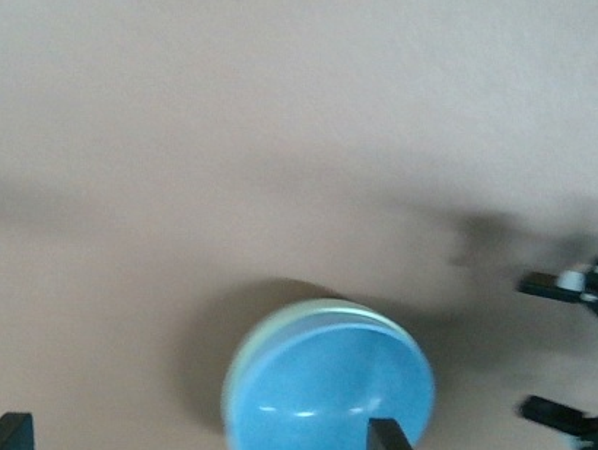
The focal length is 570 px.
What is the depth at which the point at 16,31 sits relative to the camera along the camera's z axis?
0.322 m

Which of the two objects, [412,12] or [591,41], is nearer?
[412,12]

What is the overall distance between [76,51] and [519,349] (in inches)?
15.10

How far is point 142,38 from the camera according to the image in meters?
0.337

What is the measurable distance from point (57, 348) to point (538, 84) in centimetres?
37.6

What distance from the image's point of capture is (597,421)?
13.70 inches

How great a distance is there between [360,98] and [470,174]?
3.74 inches

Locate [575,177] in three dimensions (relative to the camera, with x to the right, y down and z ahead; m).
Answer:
(0.191, -0.033, 0.417)

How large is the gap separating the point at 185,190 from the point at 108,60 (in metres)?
0.094

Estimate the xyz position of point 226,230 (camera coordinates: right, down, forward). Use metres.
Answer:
(-0.050, 0.004, 0.383)

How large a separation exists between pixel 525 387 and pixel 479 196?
167 mm

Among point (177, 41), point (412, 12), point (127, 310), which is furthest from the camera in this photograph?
point (127, 310)

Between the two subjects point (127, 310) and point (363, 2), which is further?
point (127, 310)

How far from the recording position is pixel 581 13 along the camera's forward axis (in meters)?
0.384

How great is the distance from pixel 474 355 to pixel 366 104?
0.695ft

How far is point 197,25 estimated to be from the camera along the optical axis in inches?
13.42

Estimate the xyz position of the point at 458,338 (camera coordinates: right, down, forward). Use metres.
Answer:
(0.119, 0.085, 0.439)

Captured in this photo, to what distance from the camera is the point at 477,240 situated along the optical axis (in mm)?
418

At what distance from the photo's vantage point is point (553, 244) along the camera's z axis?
43.0 centimetres

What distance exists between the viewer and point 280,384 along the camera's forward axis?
39.8 cm

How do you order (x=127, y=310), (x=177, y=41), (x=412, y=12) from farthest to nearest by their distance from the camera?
1. (x=127, y=310)
2. (x=412, y=12)
3. (x=177, y=41)

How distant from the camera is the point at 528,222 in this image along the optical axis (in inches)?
16.58
